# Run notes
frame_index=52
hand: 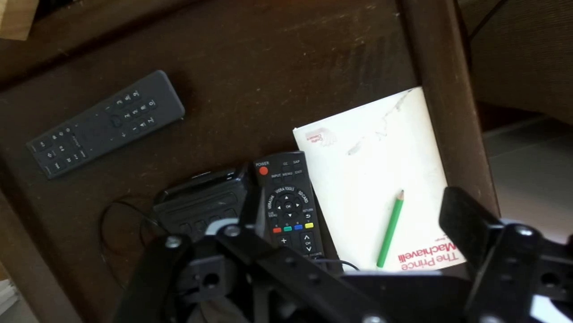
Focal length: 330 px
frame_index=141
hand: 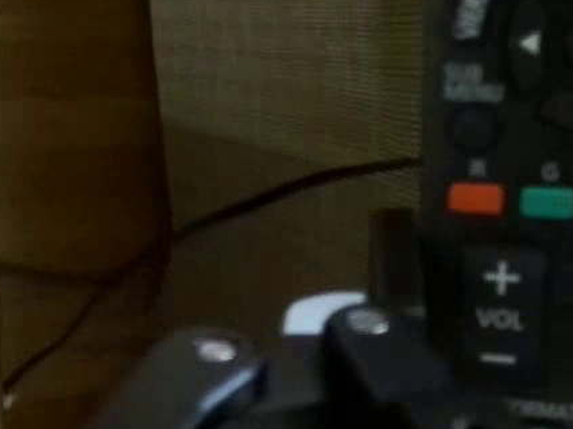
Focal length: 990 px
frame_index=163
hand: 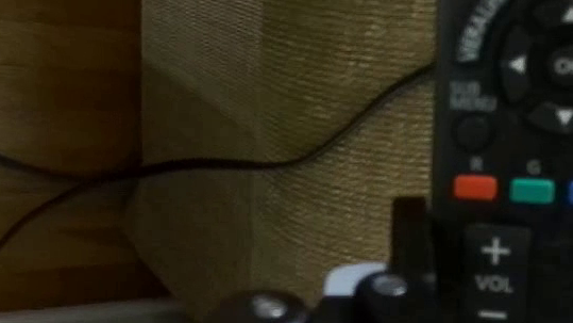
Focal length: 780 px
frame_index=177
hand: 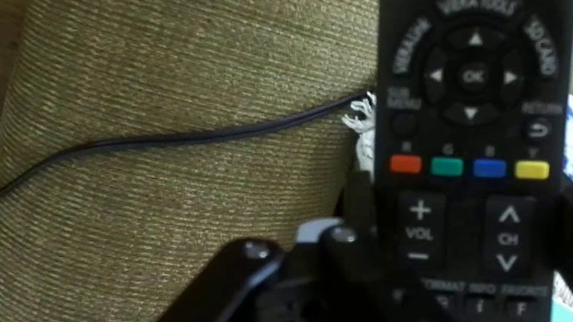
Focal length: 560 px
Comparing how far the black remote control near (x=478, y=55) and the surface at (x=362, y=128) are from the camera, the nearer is the black remote control near (x=478, y=55).
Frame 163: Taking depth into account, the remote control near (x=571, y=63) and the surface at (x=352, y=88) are 24.5cm apart.
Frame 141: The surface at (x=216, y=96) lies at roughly 83.7cm from the camera.
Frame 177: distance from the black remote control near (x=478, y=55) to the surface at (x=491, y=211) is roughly 4.1cm
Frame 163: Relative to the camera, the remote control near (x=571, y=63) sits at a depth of 13.8cm.
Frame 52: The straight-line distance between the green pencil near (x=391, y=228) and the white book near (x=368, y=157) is 7.7cm.
